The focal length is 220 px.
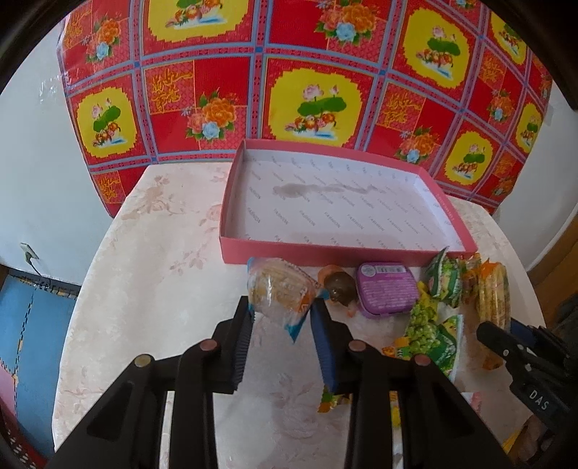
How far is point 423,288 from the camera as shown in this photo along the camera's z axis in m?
0.162

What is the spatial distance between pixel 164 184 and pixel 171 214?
0.058 meters

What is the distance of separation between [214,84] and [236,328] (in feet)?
0.840

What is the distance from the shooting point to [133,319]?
0.134 m

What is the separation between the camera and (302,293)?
0.395 feet

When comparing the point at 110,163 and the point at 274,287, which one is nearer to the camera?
the point at 274,287

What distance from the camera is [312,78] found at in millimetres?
201

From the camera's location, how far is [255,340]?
5.55 inches

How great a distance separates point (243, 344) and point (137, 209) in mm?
201

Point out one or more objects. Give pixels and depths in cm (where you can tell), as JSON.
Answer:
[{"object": "pale marbled table", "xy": [145, 289], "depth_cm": 15.2}, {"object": "crinkly clear pastry packet", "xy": [278, 292]}, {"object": "shallow pink cardboard box", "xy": [325, 254], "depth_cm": 17.0}]

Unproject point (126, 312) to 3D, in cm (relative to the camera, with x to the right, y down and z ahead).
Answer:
(-11.9, 5.2, 13.6)

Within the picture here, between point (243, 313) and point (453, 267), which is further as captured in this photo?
point (453, 267)

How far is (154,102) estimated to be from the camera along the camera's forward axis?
0.200m

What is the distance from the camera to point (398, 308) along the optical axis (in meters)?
0.150

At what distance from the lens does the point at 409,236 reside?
22.4 cm

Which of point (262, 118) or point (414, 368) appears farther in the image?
point (262, 118)

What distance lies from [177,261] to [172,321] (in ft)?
0.178

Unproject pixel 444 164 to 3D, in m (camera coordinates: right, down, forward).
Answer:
(0.280, -0.139, 0.278)
